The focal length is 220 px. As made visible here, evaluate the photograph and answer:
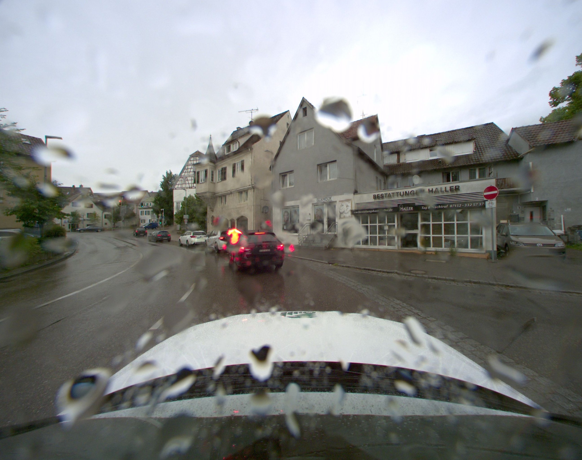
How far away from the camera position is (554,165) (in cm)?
1597

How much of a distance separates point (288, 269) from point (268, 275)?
0.73m

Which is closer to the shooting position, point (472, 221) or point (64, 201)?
point (472, 221)

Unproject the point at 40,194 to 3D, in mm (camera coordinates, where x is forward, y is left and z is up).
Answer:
(11949, 13955, 1847)

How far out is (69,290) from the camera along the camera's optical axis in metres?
5.97

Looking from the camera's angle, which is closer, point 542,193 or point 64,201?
point 64,201

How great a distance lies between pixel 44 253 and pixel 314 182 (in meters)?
16.2

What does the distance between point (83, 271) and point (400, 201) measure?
16.3 metres

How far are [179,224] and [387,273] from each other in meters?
44.7

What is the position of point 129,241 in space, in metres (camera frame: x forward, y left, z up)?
(28.56, 21.69, -1.63)

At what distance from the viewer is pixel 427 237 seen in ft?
40.8

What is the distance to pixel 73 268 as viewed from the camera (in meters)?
9.56

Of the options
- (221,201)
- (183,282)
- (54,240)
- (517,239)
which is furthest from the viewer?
(221,201)

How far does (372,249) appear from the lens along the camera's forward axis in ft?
44.2

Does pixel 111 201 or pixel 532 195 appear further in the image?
pixel 111 201

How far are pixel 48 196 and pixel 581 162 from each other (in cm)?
3487

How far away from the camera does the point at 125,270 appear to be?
28.9ft

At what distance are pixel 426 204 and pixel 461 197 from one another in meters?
2.03

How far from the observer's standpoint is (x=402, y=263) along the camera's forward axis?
877 cm

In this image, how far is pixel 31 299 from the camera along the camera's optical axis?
17.3 feet

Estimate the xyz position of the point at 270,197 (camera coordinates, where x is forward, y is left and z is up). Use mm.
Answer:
(23096, 2647, 3217)

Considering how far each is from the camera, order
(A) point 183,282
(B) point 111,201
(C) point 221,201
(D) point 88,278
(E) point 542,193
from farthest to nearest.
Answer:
(B) point 111,201 > (C) point 221,201 > (E) point 542,193 > (D) point 88,278 > (A) point 183,282

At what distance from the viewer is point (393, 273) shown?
7.25m
